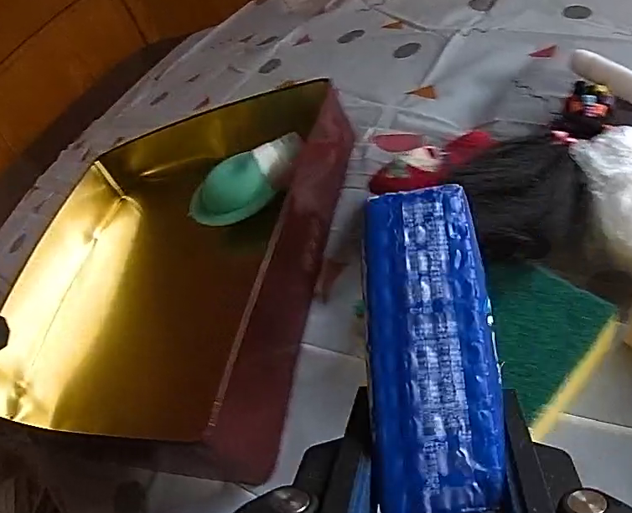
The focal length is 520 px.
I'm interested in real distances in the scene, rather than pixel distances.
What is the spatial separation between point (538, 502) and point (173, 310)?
1.019 feet

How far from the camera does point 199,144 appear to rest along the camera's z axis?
0.448 meters

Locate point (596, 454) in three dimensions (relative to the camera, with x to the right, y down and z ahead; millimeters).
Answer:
(113, 84, 180)

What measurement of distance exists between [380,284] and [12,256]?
0.615 m

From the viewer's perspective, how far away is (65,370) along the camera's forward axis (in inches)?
14.54

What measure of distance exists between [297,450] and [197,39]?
2.476 ft

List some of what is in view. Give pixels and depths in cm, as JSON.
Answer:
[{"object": "black hair tuft", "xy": [521, 194], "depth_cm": 20.2}, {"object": "green scouring sponge", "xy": [541, 337], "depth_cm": 19.4}, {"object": "gold tin", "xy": [135, 287], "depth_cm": 39.3}, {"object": "blue tissue pack", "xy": [432, 353], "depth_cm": 9.6}]

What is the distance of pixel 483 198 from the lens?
0.674 feet

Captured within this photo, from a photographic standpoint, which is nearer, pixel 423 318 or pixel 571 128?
pixel 423 318

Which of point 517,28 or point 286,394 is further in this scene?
point 517,28

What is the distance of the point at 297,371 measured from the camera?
0.271 metres

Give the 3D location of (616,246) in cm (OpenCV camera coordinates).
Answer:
(13.9, -0.5, 21.1)

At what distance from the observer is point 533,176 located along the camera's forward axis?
0.204 m

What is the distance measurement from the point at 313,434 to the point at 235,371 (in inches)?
2.11

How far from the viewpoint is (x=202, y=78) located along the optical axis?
64.7 cm

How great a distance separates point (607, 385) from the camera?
7.72 inches

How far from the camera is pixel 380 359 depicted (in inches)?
3.88

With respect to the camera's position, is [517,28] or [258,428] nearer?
[258,428]
